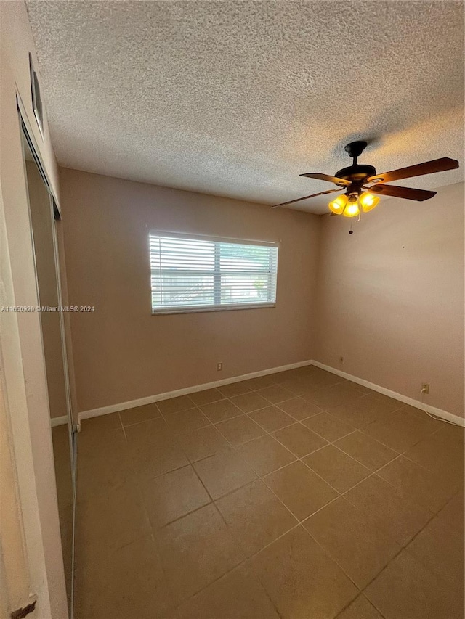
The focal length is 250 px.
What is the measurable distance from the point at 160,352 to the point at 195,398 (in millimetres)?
728

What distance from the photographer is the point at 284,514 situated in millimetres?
1596

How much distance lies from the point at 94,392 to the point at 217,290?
1792 millimetres

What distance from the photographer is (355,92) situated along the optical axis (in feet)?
4.25

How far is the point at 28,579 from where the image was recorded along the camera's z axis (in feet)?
1.77

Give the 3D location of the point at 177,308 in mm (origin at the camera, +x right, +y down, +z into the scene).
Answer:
(-656, -9, 2955)

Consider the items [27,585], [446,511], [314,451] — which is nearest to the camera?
[27,585]

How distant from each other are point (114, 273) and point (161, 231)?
68cm

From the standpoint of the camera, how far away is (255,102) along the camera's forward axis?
139 centimetres

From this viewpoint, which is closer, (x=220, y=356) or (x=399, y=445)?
(x=399, y=445)

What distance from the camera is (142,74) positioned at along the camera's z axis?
3.94ft

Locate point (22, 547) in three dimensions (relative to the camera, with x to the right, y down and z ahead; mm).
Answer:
(-445, 505, 523)

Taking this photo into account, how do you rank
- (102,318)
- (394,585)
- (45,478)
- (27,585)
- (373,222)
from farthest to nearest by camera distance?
(373,222) → (102,318) → (394,585) → (45,478) → (27,585)

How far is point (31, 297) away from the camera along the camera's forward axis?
753 millimetres

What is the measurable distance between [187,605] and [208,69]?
2.51 meters

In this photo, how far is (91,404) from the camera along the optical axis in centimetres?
260

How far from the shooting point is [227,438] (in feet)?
7.61

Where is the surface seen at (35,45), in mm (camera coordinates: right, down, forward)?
(-828, -1115, 1042)

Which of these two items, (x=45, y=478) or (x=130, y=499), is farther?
(x=130, y=499)

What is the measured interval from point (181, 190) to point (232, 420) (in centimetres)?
260

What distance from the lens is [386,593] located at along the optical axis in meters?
1.21

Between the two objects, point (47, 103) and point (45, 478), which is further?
point (47, 103)

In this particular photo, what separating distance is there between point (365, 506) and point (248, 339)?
219cm
